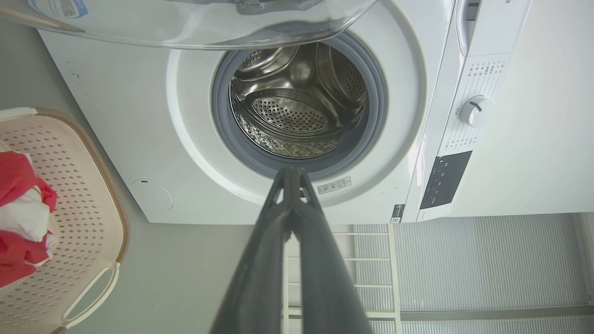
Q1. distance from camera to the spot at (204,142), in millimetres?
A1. About 506 mm.

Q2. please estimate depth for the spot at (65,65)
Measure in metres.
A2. About 0.416 m.

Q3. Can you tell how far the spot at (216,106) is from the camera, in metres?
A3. About 0.459 m.

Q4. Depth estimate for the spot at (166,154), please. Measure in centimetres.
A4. About 51.4 cm.

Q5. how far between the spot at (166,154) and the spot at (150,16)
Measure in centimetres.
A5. About 27.4 cm.

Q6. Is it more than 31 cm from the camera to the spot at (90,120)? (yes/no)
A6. Yes.

